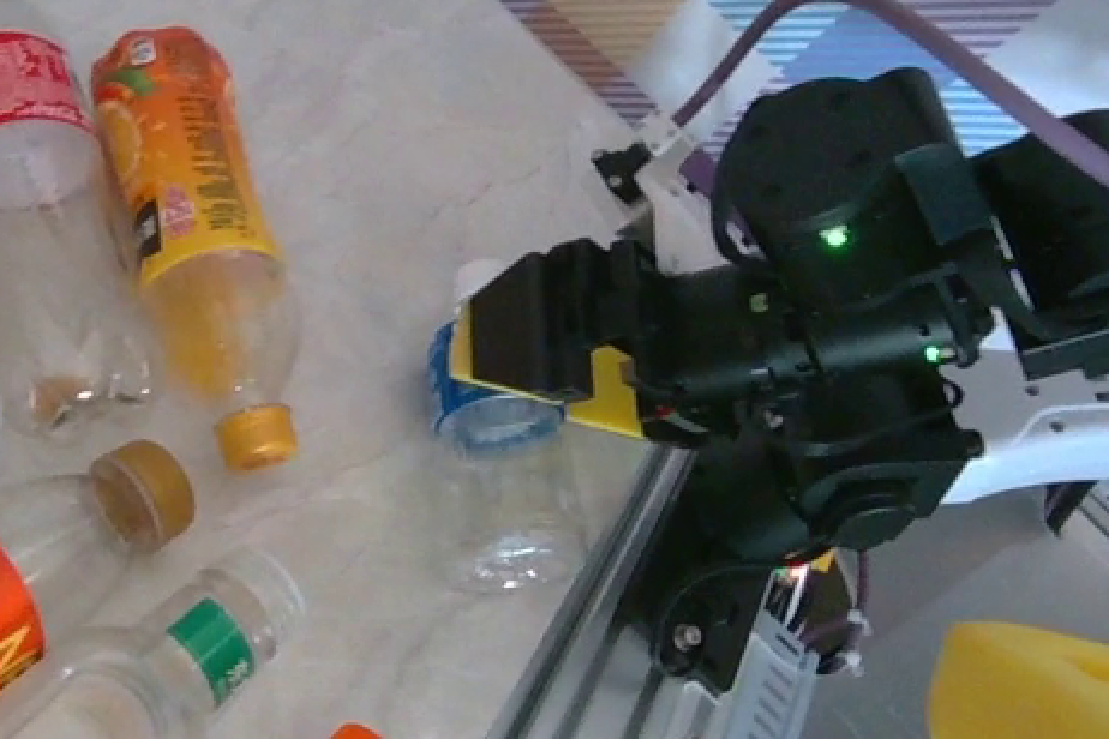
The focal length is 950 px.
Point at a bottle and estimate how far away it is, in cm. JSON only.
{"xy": [214, 286], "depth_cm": 37.9}
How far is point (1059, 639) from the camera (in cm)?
8.5
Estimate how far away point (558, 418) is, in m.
0.483
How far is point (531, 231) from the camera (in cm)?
58.3
